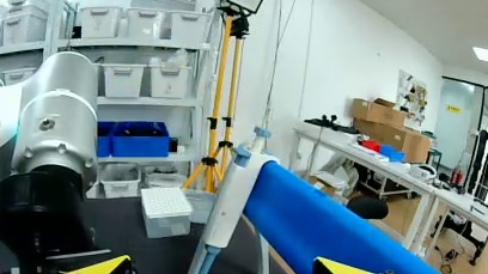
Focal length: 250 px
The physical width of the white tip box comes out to 111 mm.
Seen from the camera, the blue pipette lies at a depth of 267 mm.
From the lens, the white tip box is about 541 mm away.
